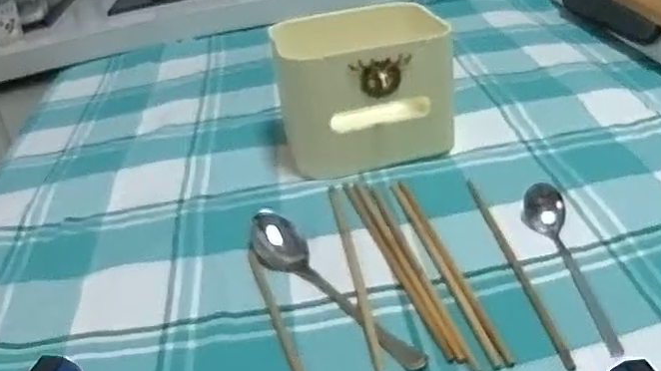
Operator: Estimate the real-world distance between the wooden chopstick located at (259, 273) and the cream utensil holder box located at (364, 79). Use centimeters. Round it. Answer in JSON.
Robot: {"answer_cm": 20}
Operator: Set the gripper width for the cream utensil holder box located at (364, 79): how wide is it, in centimeters? Round it. Answer in JSON.
Robot: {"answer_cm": 16}
